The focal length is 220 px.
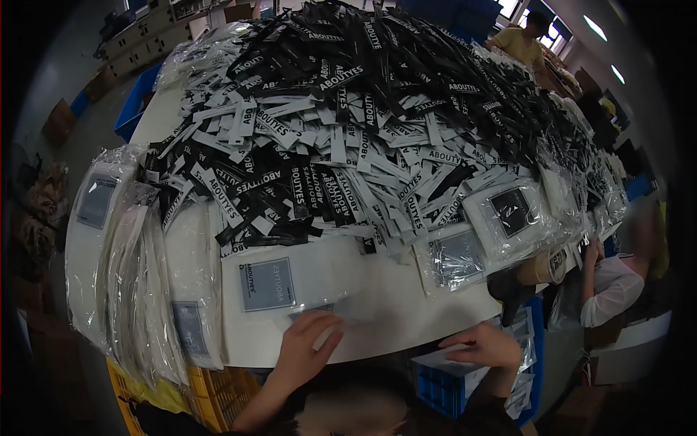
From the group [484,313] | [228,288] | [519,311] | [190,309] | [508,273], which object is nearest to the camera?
[190,309]

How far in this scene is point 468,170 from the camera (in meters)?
0.390

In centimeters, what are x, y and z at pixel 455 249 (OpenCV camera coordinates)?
(20.8, 6.1, 38.1)

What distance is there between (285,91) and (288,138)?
0.283 feet

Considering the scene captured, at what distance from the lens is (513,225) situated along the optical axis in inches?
12.89

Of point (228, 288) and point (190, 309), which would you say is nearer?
point (190, 309)

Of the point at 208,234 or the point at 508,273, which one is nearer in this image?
the point at 208,234

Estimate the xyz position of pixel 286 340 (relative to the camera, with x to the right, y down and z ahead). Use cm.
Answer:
(-7.9, 16.8, 26.3)

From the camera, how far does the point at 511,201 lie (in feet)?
1.134

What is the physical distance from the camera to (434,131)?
14.81 inches

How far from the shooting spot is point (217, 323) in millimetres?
312

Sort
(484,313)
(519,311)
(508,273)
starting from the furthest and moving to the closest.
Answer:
(519,311) > (484,313) > (508,273)

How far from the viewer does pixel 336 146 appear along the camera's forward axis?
1.121 feet

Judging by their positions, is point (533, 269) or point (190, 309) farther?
point (533, 269)

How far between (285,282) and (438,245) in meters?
0.286

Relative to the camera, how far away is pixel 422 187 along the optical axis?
38.1 cm

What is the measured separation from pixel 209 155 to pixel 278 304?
0.306m

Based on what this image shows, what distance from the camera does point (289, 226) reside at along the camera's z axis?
1.305 feet

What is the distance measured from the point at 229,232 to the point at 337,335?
0.255 m

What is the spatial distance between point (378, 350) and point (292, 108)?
0.445 m

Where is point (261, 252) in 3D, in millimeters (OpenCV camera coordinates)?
(-153, 64, 383)

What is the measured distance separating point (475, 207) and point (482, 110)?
19.8 cm

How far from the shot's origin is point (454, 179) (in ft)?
1.310
